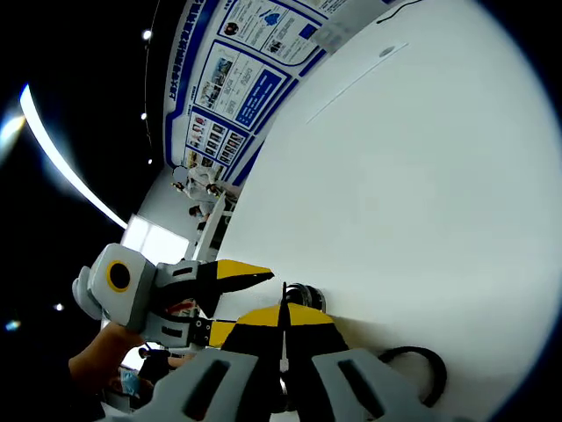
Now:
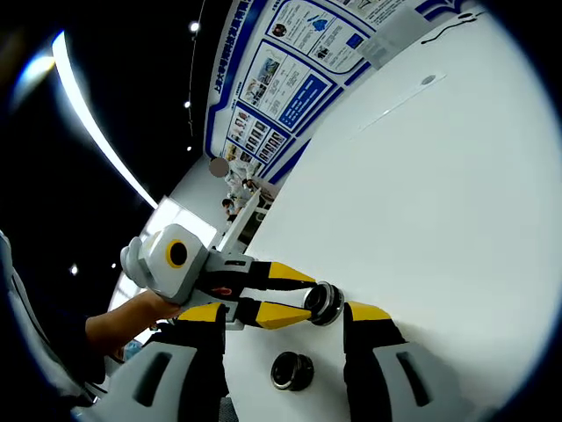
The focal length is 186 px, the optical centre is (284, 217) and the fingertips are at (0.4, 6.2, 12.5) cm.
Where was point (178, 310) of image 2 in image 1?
[140, 337]
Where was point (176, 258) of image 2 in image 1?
[119, 281]
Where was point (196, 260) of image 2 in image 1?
[142, 279]
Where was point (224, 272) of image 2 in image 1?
[174, 284]
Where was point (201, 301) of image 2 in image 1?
[156, 324]
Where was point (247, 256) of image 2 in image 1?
[194, 261]
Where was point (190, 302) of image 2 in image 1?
[146, 328]
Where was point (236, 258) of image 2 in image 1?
[183, 265]
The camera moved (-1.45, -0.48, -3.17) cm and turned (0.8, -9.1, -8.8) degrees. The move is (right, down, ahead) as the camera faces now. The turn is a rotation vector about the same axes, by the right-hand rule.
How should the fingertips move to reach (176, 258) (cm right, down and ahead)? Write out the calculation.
In image 1: (119, 281)
Lens distortion: too large to triangulate
Depth ≈ 15.6 cm
Right of the camera ≈ -10.5 cm
Down from the camera ≈ 4.0 cm
From the fingertips = (right, down, depth) - fingertips = (-10.5, 4.0, 15.6) - (0.4, 6.2, 12.5) = (-10.9, -2.2, 3.1) cm
Would the fingertips close on that exact spot? no
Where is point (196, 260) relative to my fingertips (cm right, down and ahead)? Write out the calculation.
In image 1: (142, 279)
Lens distortion: too large to triangulate
Depth ≈ 18.2 cm
Right of the camera ≈ -9.6 cm
Down from the camera ≈ 4.7 cm
From the fingertips = (right, down, depth) - fingertips = (-9.6, 4.7, 18.2) - (0.4, 6.2, 12.5) = (-10.0, -1.5, 5.7) cm
Would the fingertips close on that exact spot? no
